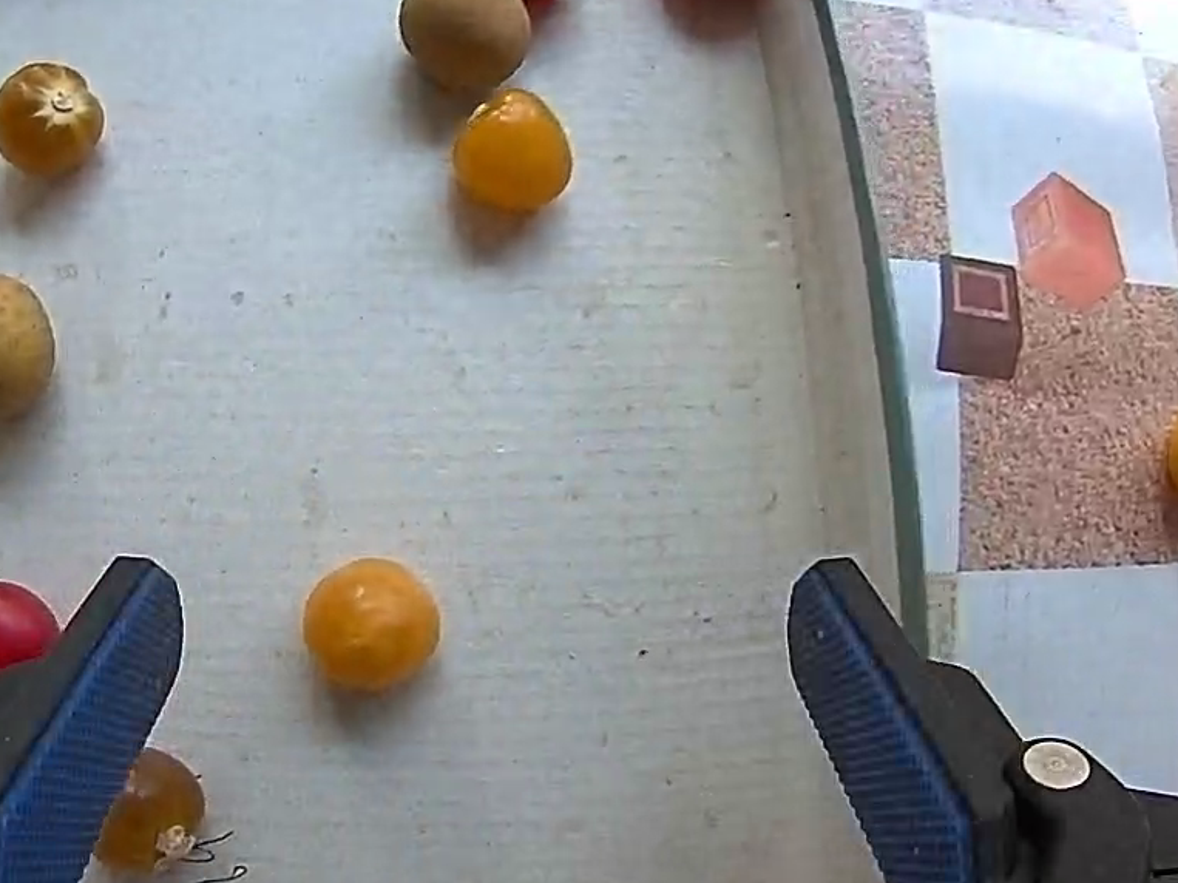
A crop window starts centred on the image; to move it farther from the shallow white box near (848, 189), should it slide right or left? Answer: left
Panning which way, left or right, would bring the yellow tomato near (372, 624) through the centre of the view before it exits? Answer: left
